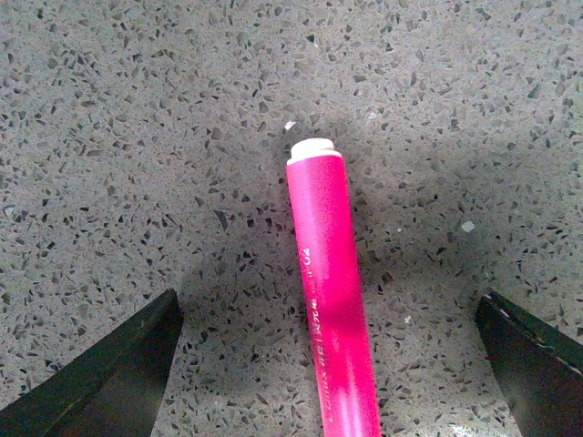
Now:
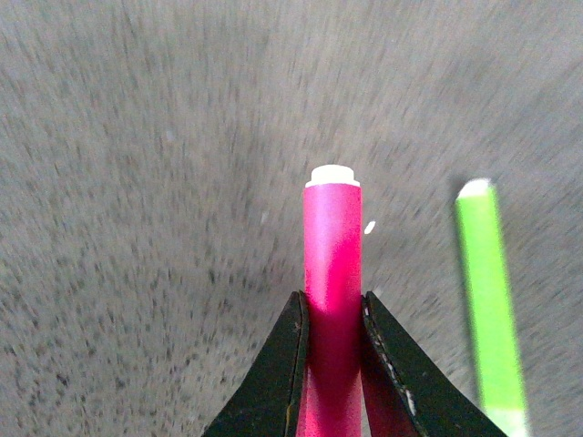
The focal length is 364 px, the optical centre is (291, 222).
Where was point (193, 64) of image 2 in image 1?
out of view
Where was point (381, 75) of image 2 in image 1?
out of view
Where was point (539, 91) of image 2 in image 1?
out of view
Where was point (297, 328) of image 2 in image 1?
on the gripper
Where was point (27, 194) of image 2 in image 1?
out of view
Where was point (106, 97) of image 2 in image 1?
out of view
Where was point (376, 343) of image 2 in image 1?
on the gripper
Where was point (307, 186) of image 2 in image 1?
moved
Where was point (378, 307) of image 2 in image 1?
on the gripper
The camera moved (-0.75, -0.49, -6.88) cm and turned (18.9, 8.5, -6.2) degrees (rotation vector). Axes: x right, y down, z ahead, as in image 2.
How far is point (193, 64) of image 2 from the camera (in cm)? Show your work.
In image 1: out of view, so can't triangulate
Depth ≈ 20.2 cm
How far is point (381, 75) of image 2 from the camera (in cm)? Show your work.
In image 1: out of view, so can't triangulate
Depth ≈ 22.3 cm
